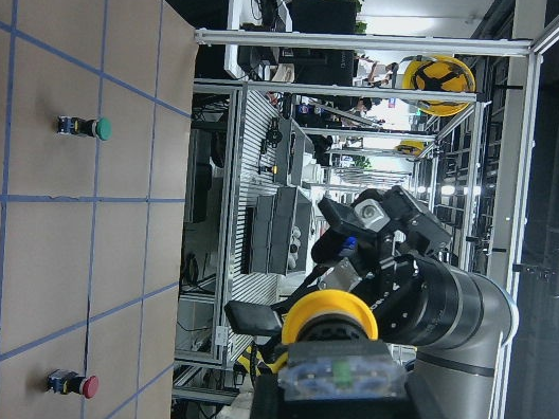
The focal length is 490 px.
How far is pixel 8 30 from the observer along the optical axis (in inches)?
28.24

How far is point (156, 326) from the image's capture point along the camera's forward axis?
1.306m

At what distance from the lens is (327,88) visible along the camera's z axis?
2066mm

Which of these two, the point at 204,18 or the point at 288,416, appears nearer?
the point at 288,416

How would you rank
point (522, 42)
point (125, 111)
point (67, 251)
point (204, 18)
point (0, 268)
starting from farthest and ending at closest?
point (204, 18)
point (522, 42)
point (125, 111)
point (67, 251)
point (0, 268)

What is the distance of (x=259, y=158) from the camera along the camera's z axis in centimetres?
236.5

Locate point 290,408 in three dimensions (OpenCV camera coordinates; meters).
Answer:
(0.003, 0.053, 0.129)

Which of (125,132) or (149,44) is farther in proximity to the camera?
(149,44)

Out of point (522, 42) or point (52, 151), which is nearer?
point (52, 151)

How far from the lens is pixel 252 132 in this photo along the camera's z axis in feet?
7.250

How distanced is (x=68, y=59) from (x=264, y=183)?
165.4cm

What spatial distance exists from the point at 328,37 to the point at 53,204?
0.862 metres

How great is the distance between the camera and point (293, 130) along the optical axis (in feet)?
9.571

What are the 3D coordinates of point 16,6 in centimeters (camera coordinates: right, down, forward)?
(-37.6, -29.0, 72.7)

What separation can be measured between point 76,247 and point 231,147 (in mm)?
1212

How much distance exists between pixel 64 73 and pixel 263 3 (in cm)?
183.7

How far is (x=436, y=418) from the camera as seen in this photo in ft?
0.402

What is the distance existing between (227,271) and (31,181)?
1285 millimetres

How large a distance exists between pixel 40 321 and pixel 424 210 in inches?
28.86

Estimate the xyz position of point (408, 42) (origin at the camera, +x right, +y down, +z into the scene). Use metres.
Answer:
(0.354, -0.459, 1.352)

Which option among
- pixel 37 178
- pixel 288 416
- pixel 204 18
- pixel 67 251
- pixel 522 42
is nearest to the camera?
pixel 288 416

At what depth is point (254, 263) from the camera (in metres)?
2.219

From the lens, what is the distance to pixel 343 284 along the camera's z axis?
348 mm
